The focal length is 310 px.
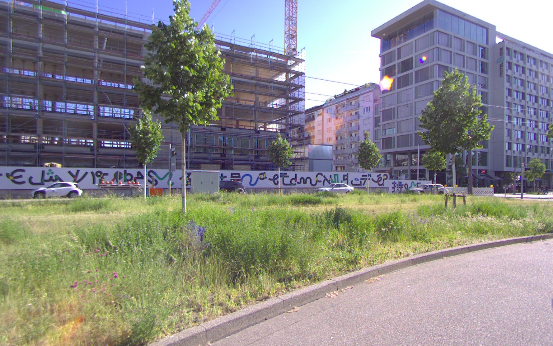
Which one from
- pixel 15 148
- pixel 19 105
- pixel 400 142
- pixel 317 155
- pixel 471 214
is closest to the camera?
pixel 471 214

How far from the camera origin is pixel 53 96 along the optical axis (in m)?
38.6

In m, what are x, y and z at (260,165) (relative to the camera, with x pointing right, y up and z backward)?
(-2.50, 1.12, -46.87)

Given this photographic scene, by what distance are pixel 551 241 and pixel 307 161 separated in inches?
2102

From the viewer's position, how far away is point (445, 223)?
28.8ft

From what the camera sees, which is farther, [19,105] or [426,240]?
[19,105]

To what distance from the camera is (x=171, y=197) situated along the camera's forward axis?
19.6m

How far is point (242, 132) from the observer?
44.5 m

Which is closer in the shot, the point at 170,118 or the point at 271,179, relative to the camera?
the point at 170,118

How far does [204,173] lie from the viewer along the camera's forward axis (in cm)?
2443

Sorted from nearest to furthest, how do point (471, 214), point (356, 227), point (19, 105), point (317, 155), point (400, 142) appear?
point (356, 227)
point (471, 214)
point (19, 105)
point (317, 155)
point (400, 142)

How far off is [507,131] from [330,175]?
52022mm

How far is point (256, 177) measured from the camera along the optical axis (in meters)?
38.0

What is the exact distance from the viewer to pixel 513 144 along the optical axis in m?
70.2

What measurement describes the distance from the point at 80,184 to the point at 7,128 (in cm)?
1878

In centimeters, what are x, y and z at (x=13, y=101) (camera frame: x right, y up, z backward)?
(-2893, 751, -3318)

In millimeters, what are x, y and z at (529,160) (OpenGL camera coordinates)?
(48670, 2244, -60074)

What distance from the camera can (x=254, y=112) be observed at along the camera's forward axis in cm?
4705

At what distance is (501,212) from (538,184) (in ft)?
252

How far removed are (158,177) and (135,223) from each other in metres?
29.1

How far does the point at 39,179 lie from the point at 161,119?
2952cm

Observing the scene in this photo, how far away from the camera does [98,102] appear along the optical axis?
1407 inches
